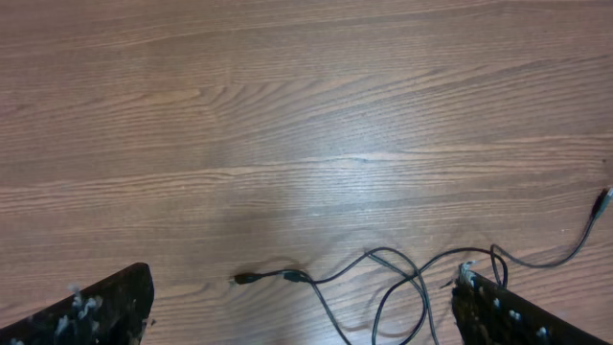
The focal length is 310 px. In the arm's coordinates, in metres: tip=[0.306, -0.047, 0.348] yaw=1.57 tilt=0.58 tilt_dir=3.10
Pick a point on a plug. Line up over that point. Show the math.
Plug: at (245, 279)
Spot straight below the gripper: (298, 225)
Error right in the image ≈ -0.074 m
Error up in the image ≈ -0.076 m
Image right, in the arm's axes = (cos(yaw), sin(yaw)) = (cos(1.57), sin(1.57)) = (0.001, 1.000)
Image up, in the arm's axes = (-sin(yaw), cos(yaw)) = (-1.000, 0.001)
Move = error right × image right + error up × image up = -0.074 × (0.001, 1.000) + (-0.076) × (-1.000, 0.001) = (0.076, -0.074) m
Target = tip + move = (0.306, -0.047) + (0.076, -0.074) = (0.382, -0.121) m
Length of the move = √(0.076² + (-0.074)²) = 0.106 m
Lined up before the move (within 0.02 m)? 0.106 ≥ 0.02, so no
